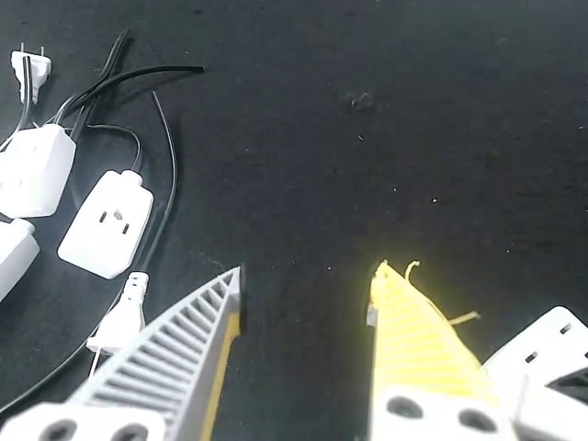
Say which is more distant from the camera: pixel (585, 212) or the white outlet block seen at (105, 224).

Pixel (585, 212)

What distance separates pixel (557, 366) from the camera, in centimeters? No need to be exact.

17 centimeters

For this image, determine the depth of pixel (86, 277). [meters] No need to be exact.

0.21 meters

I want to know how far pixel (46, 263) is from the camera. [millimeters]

218 millimeters

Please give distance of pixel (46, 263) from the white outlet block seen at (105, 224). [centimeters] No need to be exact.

5 centimeters

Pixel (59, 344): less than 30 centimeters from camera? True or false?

True

